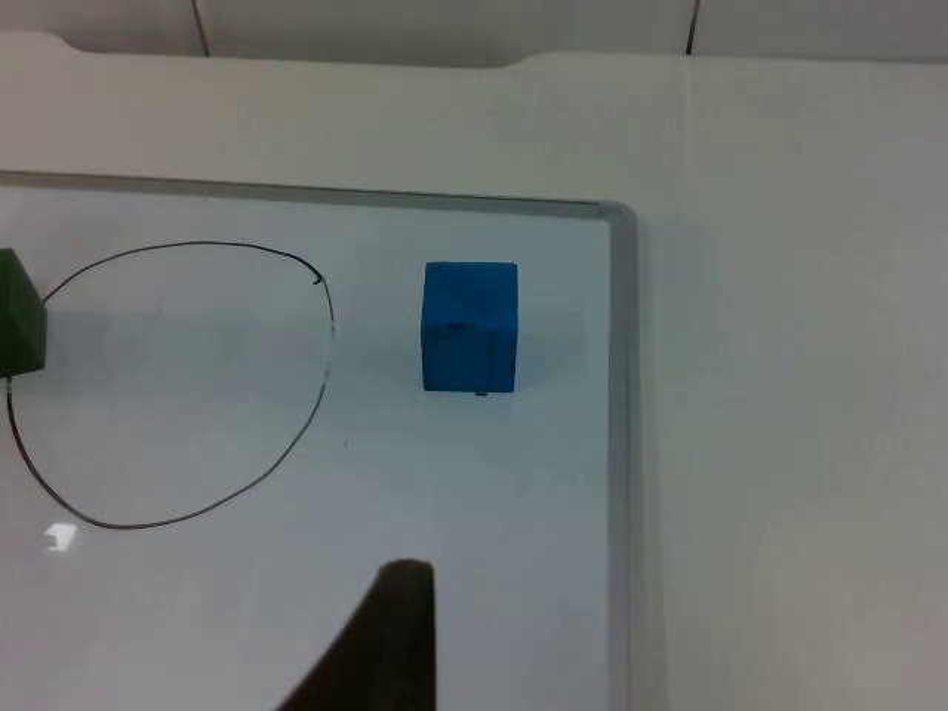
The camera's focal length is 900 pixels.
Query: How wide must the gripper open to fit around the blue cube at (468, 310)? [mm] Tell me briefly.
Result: The width of the blue cube at (468, 310) is 48 mm.
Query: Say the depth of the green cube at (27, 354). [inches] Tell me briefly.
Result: The camera sees the green cube at (27, 354) at a depth of 19.6 in.
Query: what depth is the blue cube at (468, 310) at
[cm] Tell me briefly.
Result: The z-distance from the camera to the blue cube at (468, 310) is 45.9 cm.
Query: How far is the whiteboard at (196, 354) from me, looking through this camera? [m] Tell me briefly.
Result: The camera is separated from the whiteboard at (196, 354) by 0.514 m.
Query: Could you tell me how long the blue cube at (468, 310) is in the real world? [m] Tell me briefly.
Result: End to end, the blue cube at (468, 310) spans about 0.069 m.
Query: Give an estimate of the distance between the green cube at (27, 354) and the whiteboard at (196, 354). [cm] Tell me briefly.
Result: The straight-line distance between the green cube at (27, 354) and the whiteboard at (196, 354) is 8.8 cm.
